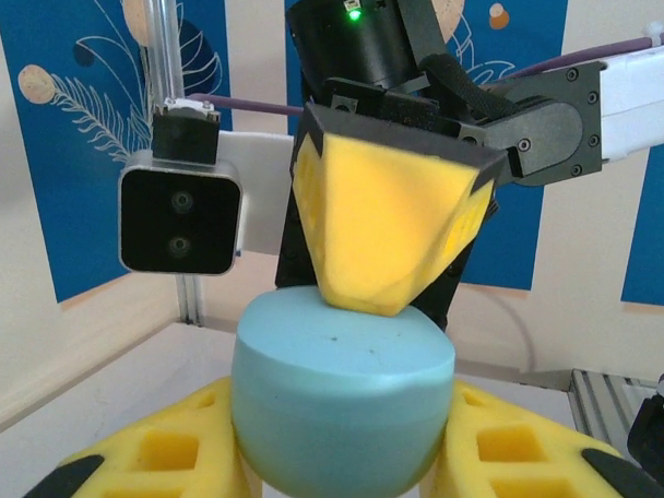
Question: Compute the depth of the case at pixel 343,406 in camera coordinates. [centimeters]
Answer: 6.1 centimeters.

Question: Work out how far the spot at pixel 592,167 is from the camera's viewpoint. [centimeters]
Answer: 22.6 centimeters.

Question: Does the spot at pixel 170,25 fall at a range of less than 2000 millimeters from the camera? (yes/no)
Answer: Yes.

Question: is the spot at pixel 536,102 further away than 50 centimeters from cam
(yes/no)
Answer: No.

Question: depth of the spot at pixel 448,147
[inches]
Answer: 4.0 inches.

